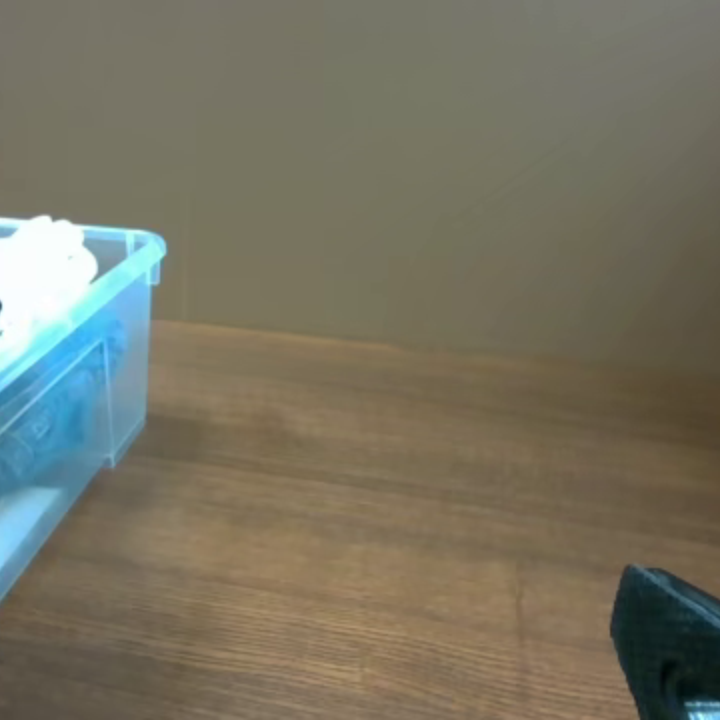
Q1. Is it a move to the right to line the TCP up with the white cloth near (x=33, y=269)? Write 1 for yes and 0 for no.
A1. 0

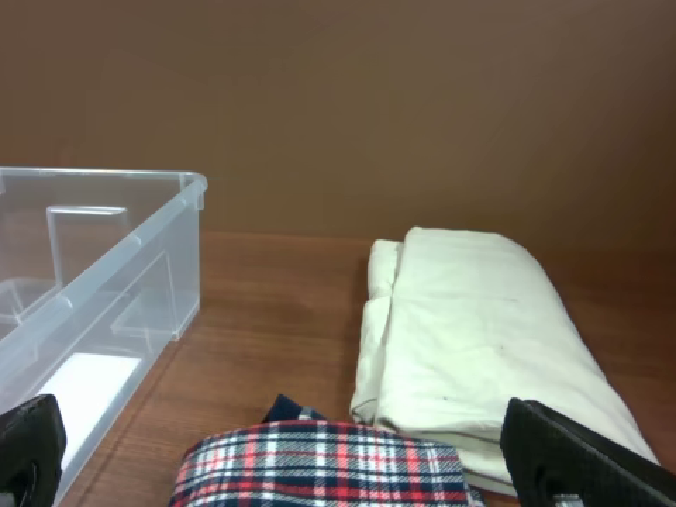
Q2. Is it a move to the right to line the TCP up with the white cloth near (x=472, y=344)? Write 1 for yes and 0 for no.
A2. 1

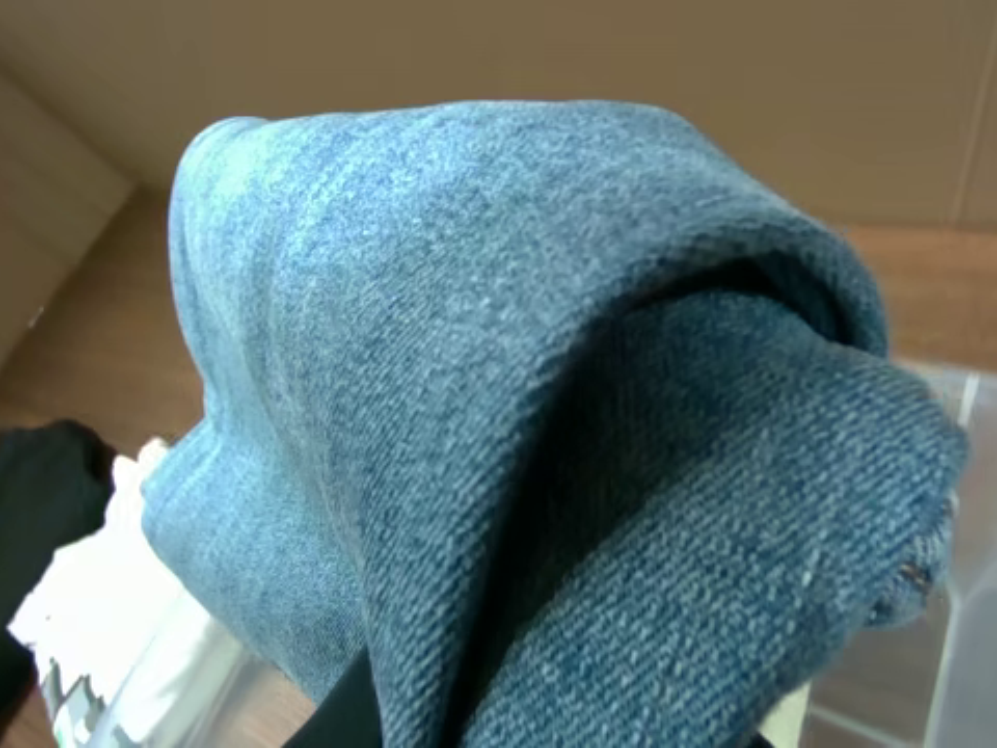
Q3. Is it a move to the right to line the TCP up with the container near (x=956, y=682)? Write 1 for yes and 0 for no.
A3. 1

